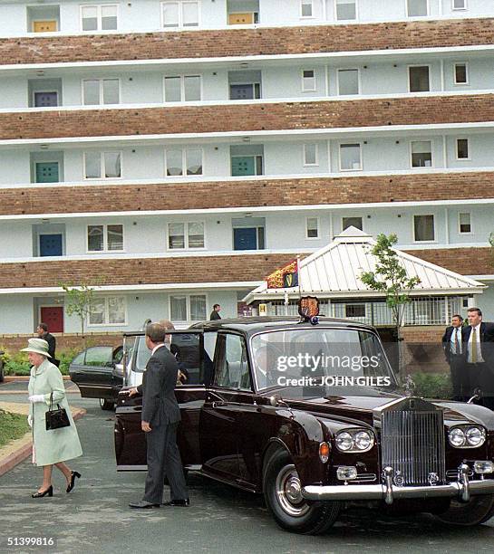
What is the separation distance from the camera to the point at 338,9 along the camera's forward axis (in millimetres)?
44406

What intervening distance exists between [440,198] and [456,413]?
3372cm

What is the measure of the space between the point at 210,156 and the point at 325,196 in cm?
507

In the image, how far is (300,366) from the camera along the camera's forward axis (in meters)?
10.0

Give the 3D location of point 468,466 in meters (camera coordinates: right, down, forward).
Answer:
(1.84, 1.58, 8.85)

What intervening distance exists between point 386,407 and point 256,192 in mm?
33764

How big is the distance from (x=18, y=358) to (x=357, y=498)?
31666 millimetres

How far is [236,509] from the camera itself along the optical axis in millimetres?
10320

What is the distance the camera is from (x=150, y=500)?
1024 cm

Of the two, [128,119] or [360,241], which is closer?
[360,241]

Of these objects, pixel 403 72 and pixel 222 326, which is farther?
pixel 403 72

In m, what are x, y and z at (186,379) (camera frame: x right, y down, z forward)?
(-0.66, 1.11, 11.50)

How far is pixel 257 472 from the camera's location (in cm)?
953

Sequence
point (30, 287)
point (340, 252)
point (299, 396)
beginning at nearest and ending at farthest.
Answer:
point (299, 396) < point (340, 252) < point (30, 287)

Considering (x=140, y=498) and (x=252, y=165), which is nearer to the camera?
(x=140, y=498)

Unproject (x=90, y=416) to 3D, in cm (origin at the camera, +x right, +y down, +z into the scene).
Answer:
(-297, 265, 2017)

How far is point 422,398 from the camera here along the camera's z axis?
9.27 m

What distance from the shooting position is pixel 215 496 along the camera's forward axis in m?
11.1

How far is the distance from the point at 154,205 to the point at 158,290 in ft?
11.2

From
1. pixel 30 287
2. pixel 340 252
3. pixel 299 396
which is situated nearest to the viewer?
pixel 299 396

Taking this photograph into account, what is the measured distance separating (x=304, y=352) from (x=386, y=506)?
1805 millimetres

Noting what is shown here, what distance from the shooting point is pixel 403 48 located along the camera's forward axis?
4269cm

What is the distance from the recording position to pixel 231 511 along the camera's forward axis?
10.2 metres
